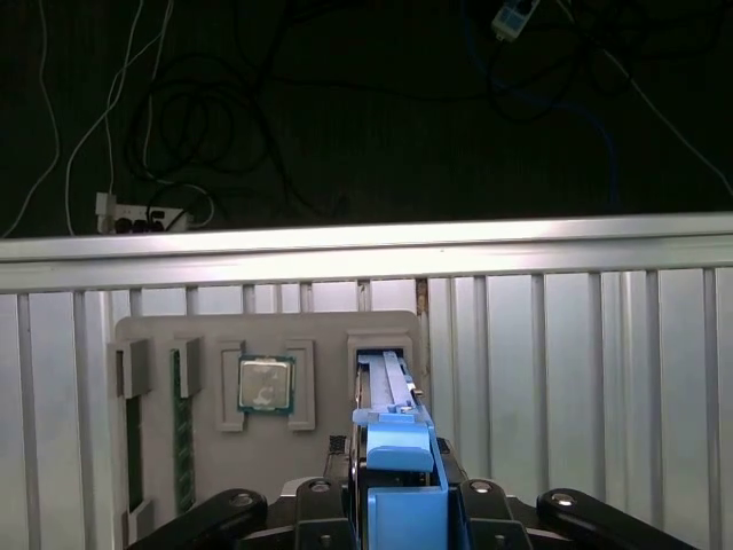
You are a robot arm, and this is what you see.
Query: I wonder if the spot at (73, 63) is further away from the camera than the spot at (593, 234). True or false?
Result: true
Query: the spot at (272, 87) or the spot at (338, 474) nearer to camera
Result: the spot at (338, 474)
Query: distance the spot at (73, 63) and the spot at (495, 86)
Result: 1.096 metres
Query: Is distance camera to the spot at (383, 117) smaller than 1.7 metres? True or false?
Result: true
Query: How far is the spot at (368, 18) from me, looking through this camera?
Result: 1.145 metres
